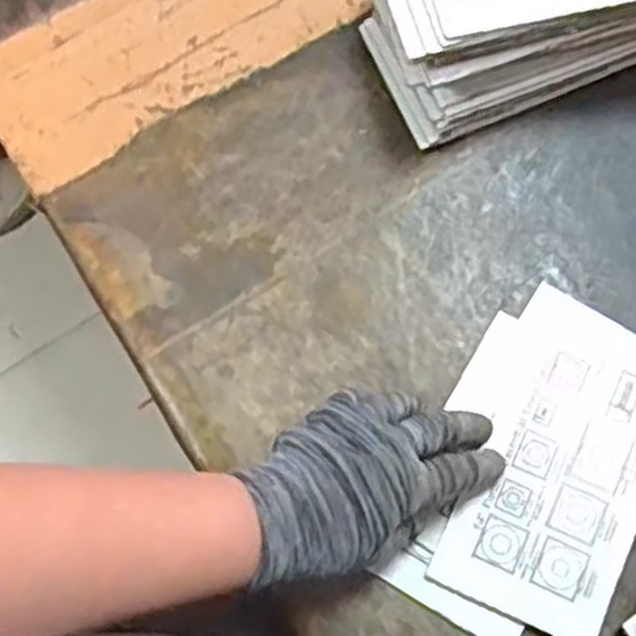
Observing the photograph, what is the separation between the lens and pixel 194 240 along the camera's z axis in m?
0.536

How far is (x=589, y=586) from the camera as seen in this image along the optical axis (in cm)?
44.7

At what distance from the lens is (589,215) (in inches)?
20.26

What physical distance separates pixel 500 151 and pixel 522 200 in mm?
34

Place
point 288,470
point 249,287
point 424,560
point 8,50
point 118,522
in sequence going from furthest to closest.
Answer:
point 8,50 > point 249,287 > point 424,560 > point 288,470 > point 118,522

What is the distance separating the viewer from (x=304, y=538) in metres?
0.399

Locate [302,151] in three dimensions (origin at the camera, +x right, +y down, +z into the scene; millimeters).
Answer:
(-9, -103, 547)

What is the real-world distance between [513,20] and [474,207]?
11.2cm

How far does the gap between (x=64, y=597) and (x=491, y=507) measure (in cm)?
23.0

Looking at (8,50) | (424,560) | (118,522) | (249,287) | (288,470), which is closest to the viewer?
(118,522)

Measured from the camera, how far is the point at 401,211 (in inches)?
20.78

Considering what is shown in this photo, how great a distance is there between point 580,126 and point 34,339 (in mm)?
1025

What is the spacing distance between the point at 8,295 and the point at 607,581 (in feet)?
3.700

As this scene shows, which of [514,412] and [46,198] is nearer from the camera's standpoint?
[514,412]

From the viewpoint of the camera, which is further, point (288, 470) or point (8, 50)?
point (8, 50)

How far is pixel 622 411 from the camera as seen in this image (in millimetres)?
473

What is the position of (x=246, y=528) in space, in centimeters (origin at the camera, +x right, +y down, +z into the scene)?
(-3.1, 9.3, 38.8)

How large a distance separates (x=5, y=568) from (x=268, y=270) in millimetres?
251

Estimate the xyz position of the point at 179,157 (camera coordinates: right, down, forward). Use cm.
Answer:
(-8.4, -9.8, 55.1)

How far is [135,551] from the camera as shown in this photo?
14.08 inches

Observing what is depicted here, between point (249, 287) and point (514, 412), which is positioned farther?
point (249, 287)

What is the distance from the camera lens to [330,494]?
0.403 metres

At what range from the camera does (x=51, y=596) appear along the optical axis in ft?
1.084
